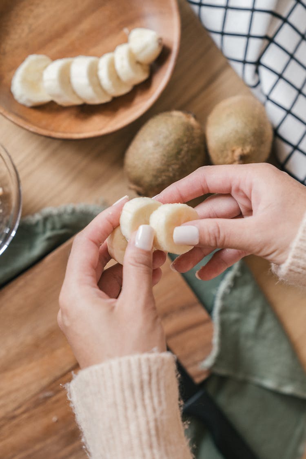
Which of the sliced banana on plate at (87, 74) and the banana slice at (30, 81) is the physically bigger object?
The sliced banana on plate.
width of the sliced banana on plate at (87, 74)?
About 3.5 cm.
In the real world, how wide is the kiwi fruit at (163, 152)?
About 4.7 cm.
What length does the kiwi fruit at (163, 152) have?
About 6.7 cm.
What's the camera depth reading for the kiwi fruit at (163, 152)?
About 44.5 cm.
